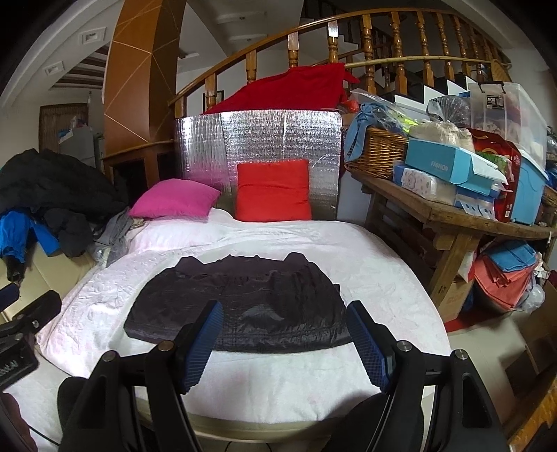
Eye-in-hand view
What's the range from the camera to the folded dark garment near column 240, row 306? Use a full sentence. The folded dark garment near column 240, row 306 lies at roughly 42.4 cm from the camera.
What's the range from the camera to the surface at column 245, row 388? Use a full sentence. The surface at column 245, row 388 lies at roughly 33.2 cm from the camera.
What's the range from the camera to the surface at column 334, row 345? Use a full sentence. The surface at column 334, row 345 lies at roughly 38.9 cm from the camera.
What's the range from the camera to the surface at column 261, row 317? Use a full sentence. The surface at column 261, row 317 lies at roughly 40.6 cm from the camera.
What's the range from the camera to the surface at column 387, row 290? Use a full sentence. The surface at column 387, row 290 lies at roughly 55.9 cm from the camera.
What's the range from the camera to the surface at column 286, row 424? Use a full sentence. The surface at column 286, row 424 lies at roughly 29.0 cm from the camera.
